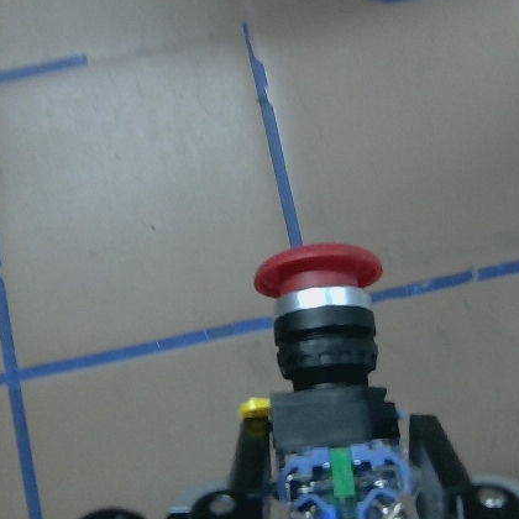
The width of the red-capped button is 1.2 cm.
Judging from the image, the red-capped button is about 3.7 cm long.
The red-capped button lies at roughly 16.5 cm from the camera.
